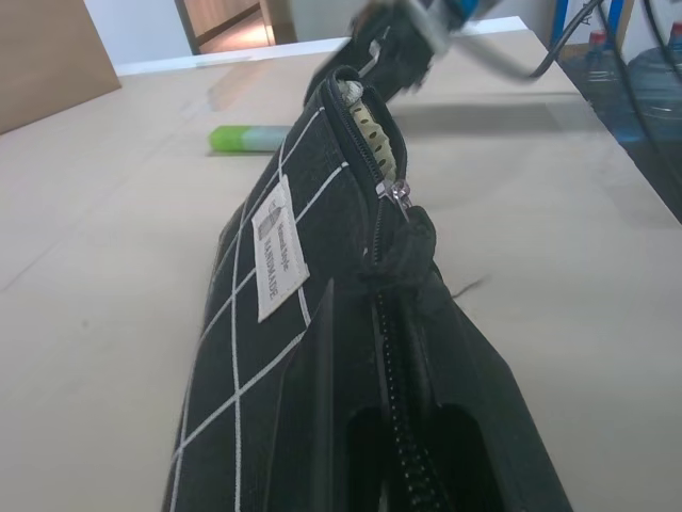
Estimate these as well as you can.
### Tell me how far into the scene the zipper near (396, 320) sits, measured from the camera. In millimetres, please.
69

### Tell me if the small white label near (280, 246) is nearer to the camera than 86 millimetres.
No

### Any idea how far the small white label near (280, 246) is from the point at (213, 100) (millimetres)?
444

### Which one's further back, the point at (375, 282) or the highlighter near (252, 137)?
highlighter near (252, 137)

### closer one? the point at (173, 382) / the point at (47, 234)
point at (173, 382)

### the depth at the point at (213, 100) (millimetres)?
523

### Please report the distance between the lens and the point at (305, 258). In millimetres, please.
128

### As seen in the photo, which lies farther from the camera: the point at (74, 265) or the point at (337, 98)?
point at (74, 265)

